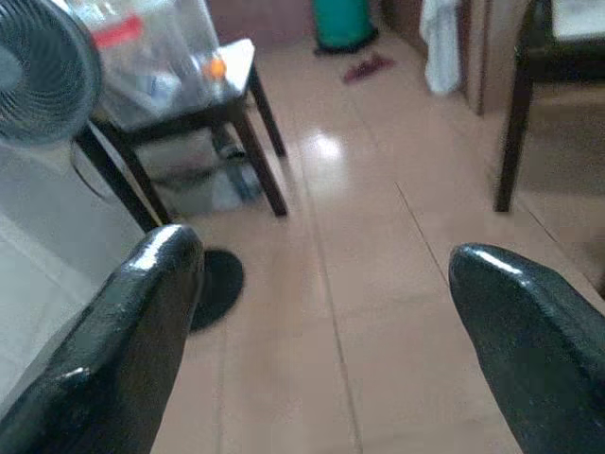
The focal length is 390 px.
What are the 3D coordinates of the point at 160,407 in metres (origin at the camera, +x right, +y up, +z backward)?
(-0.029, -0.037, -0.079)

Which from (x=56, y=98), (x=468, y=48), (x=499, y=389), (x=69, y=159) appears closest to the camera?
(x=499, y=389)

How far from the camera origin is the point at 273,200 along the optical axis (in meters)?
1.198

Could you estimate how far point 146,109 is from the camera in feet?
3.099

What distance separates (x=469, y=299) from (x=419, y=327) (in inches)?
33.42

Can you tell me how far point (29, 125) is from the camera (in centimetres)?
62.3

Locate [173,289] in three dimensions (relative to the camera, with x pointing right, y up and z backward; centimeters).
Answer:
(-2.7, -1.3, -8.0)

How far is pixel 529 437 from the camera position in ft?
0.235

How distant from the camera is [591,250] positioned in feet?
2.926

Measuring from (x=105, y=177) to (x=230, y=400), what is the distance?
1.849 feet

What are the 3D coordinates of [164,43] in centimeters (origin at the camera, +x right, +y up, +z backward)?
(-30.8, 39.9, -84.9)

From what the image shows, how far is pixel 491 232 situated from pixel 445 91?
29.80 inches

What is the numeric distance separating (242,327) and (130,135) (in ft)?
1.863

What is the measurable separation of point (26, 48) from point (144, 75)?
33.0 cm

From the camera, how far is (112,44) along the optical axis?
0.815 meters

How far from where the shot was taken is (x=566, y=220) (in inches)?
38.13

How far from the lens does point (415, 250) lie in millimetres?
1031

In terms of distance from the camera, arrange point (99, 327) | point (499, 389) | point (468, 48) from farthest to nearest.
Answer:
point (468, 48), point (499, 389), point (99, 327)

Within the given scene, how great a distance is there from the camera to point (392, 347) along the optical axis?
87.1 centimetres

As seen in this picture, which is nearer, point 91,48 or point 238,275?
point 91,48

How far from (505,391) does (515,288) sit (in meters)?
0.023

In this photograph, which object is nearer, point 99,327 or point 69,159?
point 99,327
